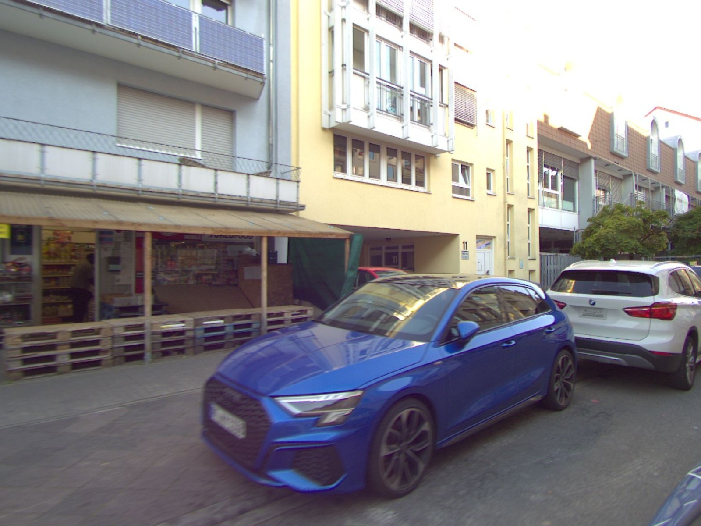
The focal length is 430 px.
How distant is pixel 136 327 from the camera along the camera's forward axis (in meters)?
6.91

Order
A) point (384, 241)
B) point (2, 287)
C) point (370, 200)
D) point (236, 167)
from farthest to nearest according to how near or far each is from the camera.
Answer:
point (384, 241) > point (370, 200) > point (236, 167) > point (2, 287)

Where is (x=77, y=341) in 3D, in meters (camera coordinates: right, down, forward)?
(-4.08, 1.13, 6.54)

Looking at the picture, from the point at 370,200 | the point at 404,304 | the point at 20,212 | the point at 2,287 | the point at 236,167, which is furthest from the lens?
the point at 370,200

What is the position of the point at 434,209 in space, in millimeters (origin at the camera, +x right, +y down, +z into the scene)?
(3048, -1873, 15703)

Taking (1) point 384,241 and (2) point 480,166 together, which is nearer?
(2) point 480,166

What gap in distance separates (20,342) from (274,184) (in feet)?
22.3

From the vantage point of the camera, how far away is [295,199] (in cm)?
1071

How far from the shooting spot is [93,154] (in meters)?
8.14

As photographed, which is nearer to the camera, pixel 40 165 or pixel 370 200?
pixel 40 165

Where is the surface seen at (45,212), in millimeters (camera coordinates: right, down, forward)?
(-4119, -651, 5889)

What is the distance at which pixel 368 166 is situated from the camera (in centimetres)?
1376

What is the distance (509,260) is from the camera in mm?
18729

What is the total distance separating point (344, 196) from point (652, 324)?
8.99m

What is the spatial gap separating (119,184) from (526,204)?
55.6 ft

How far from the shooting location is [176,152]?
9.83 metres

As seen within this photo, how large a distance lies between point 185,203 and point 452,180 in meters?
10.1

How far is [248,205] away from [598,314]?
24.8 ft

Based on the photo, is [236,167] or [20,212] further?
[236,167]

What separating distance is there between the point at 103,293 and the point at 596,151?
1031 inches

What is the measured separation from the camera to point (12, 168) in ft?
23.6

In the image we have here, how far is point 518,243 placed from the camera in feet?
63.6

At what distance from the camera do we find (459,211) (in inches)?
655
